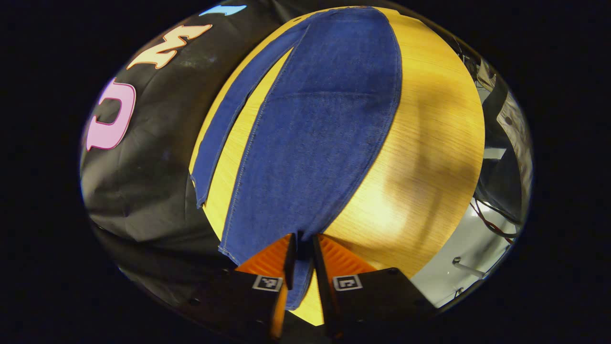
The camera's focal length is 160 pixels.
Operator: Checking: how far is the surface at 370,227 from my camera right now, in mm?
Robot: In camera coordinates, the surface at 370,227 has a depth of 106 mm.
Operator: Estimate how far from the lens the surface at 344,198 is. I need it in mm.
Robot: The camera's distance to the surface at 344,198 comes out to 123 mm.
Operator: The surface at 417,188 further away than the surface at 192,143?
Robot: No.
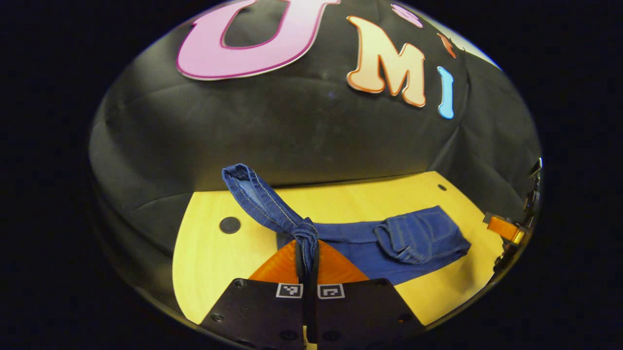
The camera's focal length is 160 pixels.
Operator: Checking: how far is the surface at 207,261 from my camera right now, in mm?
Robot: In camera coordinates, the surface at 207,261 has a depth of 231 mm.
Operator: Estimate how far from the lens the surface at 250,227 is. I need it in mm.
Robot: The camera's distance to the surface at 250,227 comes out to 340 mm.
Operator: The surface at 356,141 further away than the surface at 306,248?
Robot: Yes.
